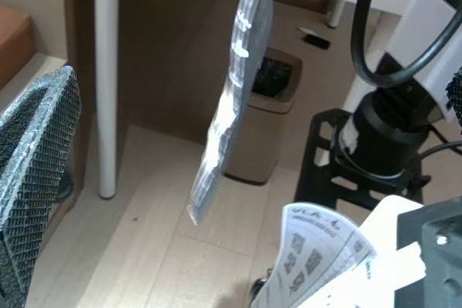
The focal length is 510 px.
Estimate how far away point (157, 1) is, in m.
1.90
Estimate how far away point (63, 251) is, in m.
1.10
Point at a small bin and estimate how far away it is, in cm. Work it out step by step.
Position in the image: (255, 151)
Edge pixels: (245, 182), (288, 53)
Span in pixels = √((288 - 245)² + (182 - 53)²) = 136 px
Real span ≈ 35.5 cm
Depth = focal length · real span / span in pixels = 510 · 35.5 / 136 = 133.1 cm
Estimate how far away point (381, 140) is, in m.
0.52
